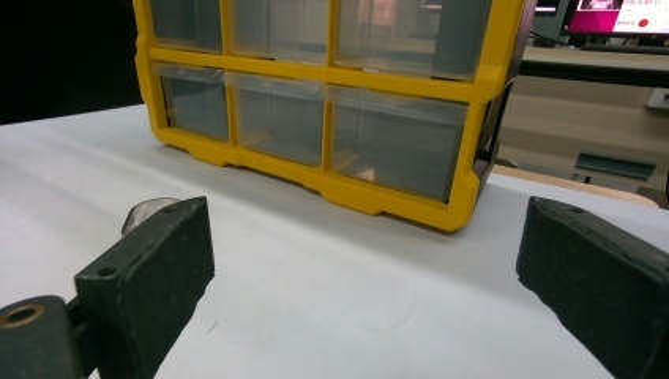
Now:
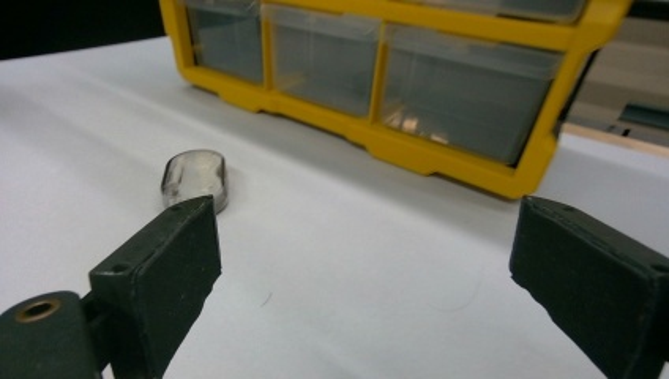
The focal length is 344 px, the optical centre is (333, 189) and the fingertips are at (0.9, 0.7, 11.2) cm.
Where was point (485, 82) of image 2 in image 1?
[415, 131]
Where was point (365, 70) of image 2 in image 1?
[317, 125]
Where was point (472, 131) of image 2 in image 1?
[410, 173]
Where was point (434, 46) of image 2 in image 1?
[369, 102]
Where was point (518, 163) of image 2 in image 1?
[449, 199]
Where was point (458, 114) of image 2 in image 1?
[397, 159]
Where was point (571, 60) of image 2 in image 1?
[473, 109]
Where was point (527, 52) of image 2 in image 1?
[443, 104]
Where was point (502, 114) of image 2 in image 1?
[433, 157]
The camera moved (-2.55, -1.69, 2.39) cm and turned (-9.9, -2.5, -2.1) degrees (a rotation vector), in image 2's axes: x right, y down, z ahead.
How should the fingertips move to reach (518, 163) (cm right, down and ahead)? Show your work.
Match in image 1: (449, 199)
Lens distortion: small
Corrected for the turn = (449, 199) rotated by (9.9, 2.5, 2.1) degrees = (468, 144)
Parallax in x = 468 − 518 = -50 px
Pixels from centre = 468 − 333 = 135 px
Depth = (focal length × move right − pixels from centre × move ahead) / parallax = (344 × (-2.55) − 135 × 2.39) / (-50) = (-877.2 − 322.65) / (-50) = -1199.85 / (-50) = 24.0 cm
Right of the camera = (x − centre x) × depth / focal length = (518 − 333) × 24.0 / 344 = 12.9 cm
Down from the camera = (y − centre y) × depth / focal length = (163 − 189) × 24.0 / 344 = -1.8 cm
From the fingertips = (right, down, depth) − fingertips = (12.9, -1.8, 24.0) − (0.9, 0.7, 11.2) = (12.0, -2.5, 12.8) cm
Would the fingertips close on that exact spot? no
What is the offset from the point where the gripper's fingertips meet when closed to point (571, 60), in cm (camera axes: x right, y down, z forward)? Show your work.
Match in image 1: (473, 109)
Lens distortion: small
Corrected for the turn = (473, 109) rotated by (9.9, 2.5, 2.1) degrees = (504, 47)
Parallax in x = 504 − 571 = -67 px
Pixels from centre = 504 − 333 = 171 px
Depth = (focal length × move right − pixels from centre × move ahead) / parallax = (344 × (-2.55) − 171 × 2.39) / (-67) = (-877.2 − 408.69) / (-67) = -1285.89 / (-67) = 19.2 cm
Right of the camera ≈ 13.4 cm
Down from the camera ≈ -7.3 cm
From the fingertips = (right, down, depth) − fingertips = (13.4, -7.3, 19.2) − (0.9, 0.7, 11.2) = (12.5, -8.0, 8.0) cm
Would the fingertips close on that exact spot? no
